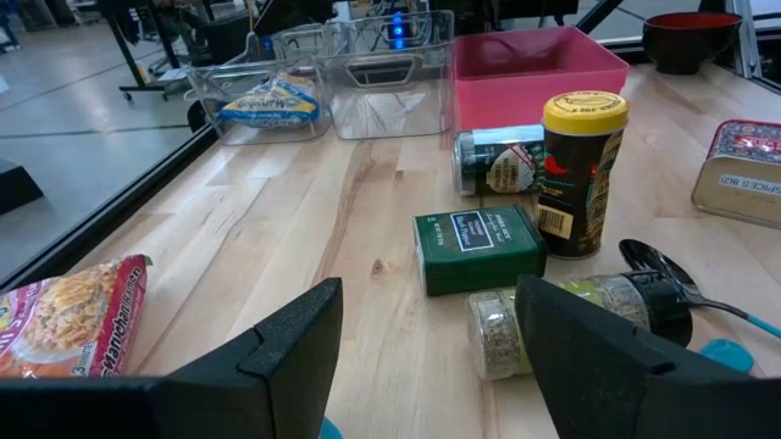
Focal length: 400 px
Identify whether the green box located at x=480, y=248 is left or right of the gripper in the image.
right

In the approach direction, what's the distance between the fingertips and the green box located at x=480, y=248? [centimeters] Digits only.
14.1

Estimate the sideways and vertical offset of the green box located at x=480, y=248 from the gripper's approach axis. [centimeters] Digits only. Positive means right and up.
[4.5, -4.8]

